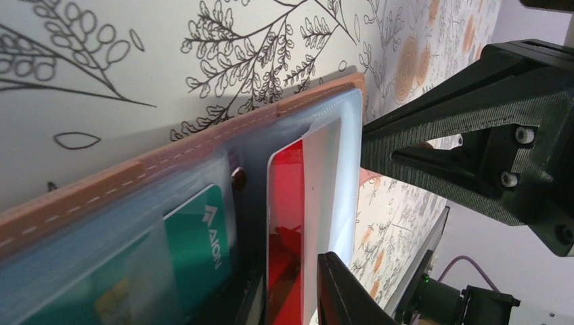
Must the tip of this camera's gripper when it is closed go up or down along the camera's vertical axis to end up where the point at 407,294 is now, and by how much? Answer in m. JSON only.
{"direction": "down", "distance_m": 0.161}

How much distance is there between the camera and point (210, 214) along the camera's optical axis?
0.235 ft

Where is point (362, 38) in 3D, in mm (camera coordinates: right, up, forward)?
(31, 52, 123)

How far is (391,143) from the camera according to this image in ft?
0.425

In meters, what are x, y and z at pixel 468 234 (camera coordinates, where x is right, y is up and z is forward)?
(0.444, -0.180, 0.717)

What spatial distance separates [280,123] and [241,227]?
3.2 cm

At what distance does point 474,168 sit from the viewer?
143mm

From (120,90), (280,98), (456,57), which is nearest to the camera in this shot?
(120,90)

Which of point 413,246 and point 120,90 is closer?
point 120,90

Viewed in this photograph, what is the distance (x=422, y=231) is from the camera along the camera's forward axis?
0.443 metres

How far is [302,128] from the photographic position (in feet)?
0.298

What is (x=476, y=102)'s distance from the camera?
0.114m

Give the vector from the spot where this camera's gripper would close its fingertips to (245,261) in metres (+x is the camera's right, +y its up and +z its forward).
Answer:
(-0.014, 0.006, -0.012)

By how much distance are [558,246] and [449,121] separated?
0.218 feet

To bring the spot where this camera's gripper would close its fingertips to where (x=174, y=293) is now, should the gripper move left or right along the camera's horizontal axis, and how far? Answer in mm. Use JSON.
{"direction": "left", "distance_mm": 28}

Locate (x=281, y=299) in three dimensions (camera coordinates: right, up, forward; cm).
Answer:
(-0.2, -4.5, 9.4)

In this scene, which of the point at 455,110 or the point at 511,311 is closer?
the point at 455,110

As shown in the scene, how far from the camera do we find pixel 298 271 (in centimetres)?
9.9

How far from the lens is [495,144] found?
12.8 cm

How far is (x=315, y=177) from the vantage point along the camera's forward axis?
10.5 centimetres

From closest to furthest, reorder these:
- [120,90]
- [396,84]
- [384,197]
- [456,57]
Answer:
[120,90] < [396,84] < [384,197] < [456,57]

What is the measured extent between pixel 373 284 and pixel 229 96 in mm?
248

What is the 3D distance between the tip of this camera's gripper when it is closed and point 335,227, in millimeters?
36

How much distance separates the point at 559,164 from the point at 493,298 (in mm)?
414

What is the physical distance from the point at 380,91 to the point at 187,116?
118 mm

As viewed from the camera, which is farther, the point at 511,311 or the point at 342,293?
the point at 511,311

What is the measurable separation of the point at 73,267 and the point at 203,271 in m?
0.030
